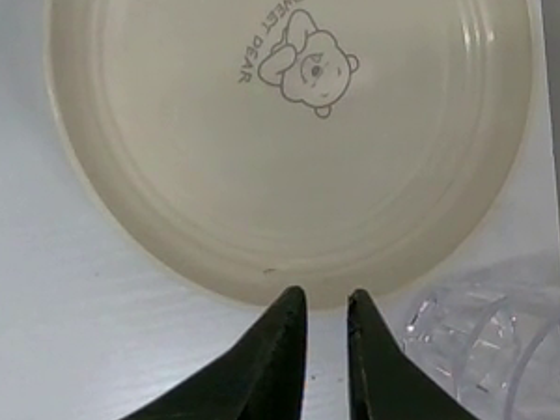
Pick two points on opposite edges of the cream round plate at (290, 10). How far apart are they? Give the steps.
Real size ≈ 19.8 cm
Edge pixels: (49, 35), (534, 50)
Apparent size = √((534 − 49)² + (50 − 35)²) = 485 px
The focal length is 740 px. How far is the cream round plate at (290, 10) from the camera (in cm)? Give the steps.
Depth = focal length × real size / apparent size = 740 × 19.8 / 485 = 30.2 cm
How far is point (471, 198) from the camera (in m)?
0.32
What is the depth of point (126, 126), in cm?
27.0
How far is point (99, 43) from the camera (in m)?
0.26
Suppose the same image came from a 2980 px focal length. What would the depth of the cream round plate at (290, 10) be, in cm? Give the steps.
Depth = focal length × real size / apparent size = 2980 × 19.8 / 485 = 121.7 cm
